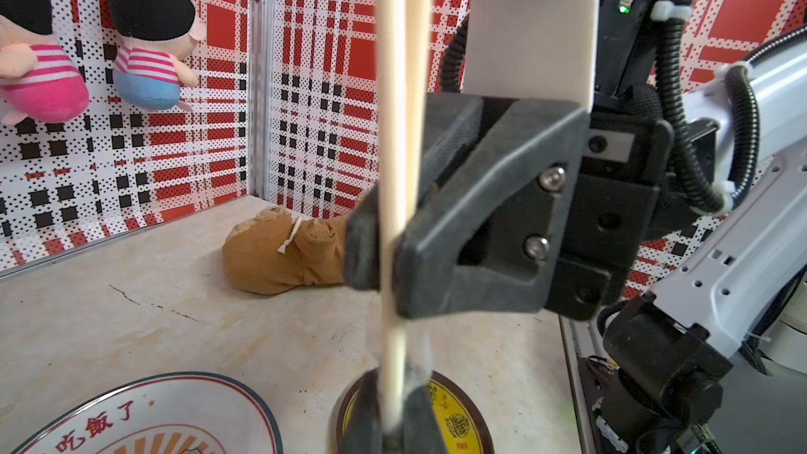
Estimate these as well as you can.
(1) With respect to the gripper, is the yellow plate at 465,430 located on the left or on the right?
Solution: Right.
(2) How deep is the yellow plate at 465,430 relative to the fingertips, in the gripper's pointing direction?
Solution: 13.4 cm.
